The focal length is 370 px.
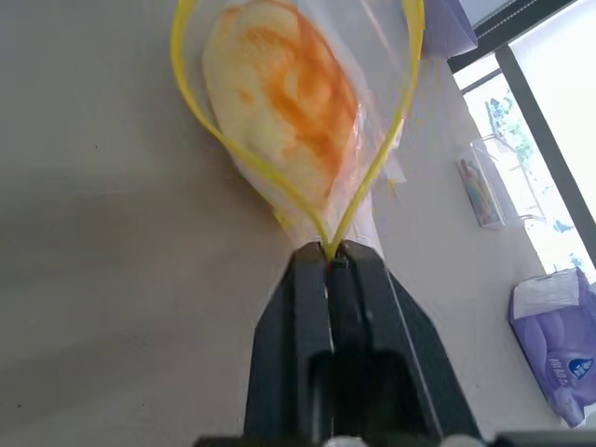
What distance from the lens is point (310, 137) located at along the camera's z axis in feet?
0.417

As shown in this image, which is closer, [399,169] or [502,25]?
[399,169]

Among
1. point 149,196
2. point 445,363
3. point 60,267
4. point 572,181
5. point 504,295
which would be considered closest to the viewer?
point 445,363

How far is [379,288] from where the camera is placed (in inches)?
2.87

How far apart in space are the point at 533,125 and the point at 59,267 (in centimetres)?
87.0

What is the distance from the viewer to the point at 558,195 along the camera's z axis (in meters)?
0.710

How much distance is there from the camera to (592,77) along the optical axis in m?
0.689

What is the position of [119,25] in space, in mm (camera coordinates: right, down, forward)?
(-66, -76, 138)

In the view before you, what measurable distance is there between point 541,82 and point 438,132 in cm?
49.3

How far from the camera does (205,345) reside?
4.58 inches

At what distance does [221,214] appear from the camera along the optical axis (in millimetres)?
140

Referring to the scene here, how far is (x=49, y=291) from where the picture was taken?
92 millimetres

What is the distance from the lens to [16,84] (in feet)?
0.339

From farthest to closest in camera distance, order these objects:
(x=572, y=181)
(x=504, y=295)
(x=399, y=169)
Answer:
(x=572, y=181)
(x=504, y=295)
(x=399, y=169)

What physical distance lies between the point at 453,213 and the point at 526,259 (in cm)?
23.5

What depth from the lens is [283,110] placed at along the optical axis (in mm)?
128

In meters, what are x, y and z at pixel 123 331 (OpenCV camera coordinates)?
(-0.047, 0.030, 0.101)

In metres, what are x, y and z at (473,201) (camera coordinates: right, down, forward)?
(0.205, -0.025, 0.414)

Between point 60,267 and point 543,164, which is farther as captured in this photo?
point 543,164

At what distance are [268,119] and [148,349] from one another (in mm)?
83

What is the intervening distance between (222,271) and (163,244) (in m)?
0.023

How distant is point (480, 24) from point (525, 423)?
30.87 inches

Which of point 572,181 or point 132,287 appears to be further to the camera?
point 572,181
